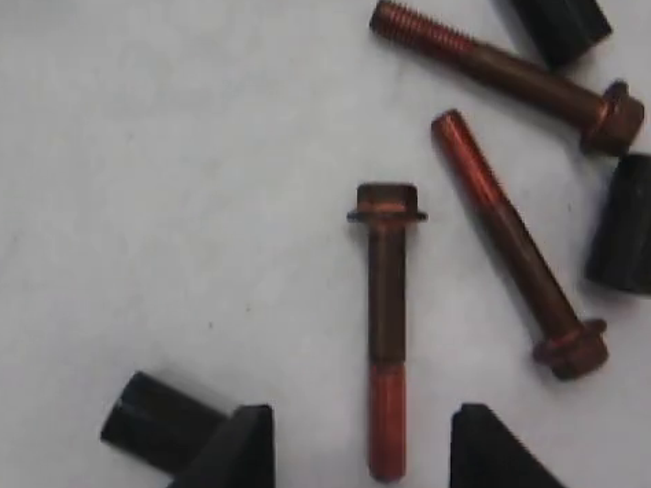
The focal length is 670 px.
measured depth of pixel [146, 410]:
0.160 meters.
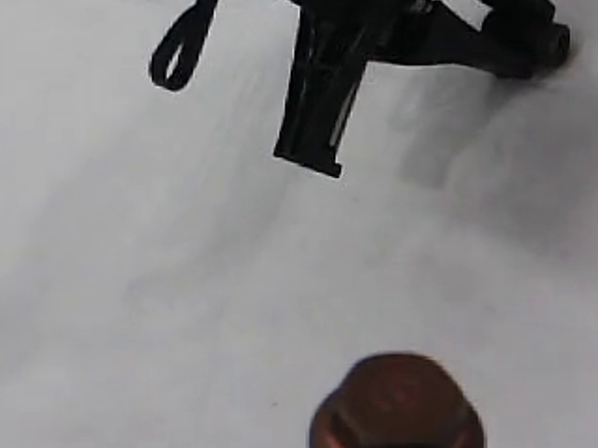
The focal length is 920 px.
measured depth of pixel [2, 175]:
0.514 meters.
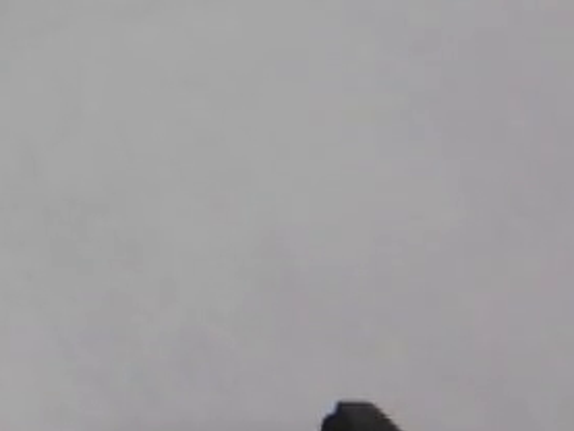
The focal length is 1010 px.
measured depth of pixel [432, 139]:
0.325 meters.
